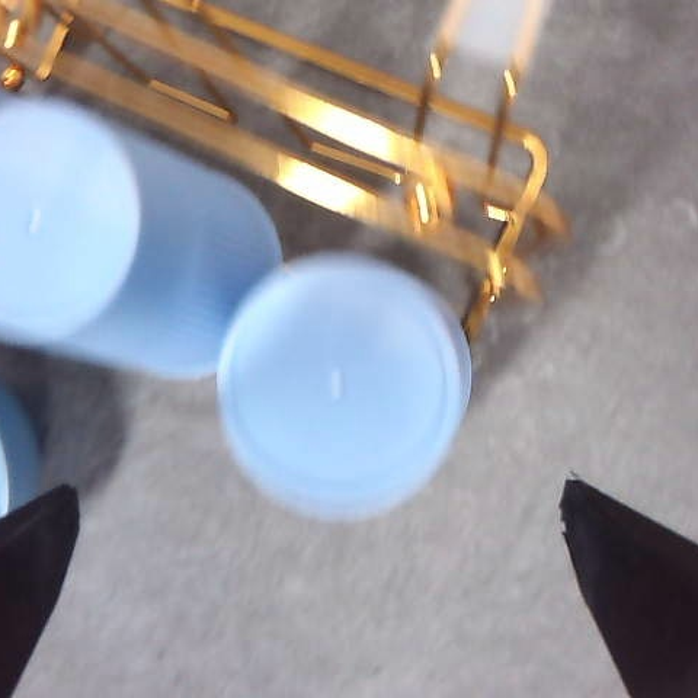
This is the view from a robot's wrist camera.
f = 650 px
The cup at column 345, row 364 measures 6 centimeters across.
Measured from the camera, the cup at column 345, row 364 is 15 centimeters away.
